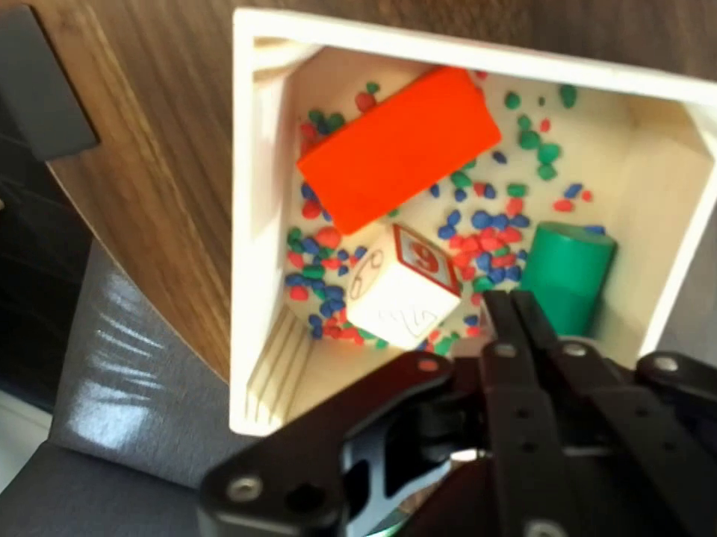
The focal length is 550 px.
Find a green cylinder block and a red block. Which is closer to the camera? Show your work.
Green cylinder block: at (569, 271), depth ≈ 20.2 cm
Red block: at (400, 150), depth ≈ 17.0 cm
Comparison: 17.0 < 20.2
Closer to the camera: red block
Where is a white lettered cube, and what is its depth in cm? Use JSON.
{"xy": [406, 290], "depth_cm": 19.7}
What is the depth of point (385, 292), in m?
0.197
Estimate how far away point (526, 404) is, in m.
0.099
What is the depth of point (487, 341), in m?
0.142
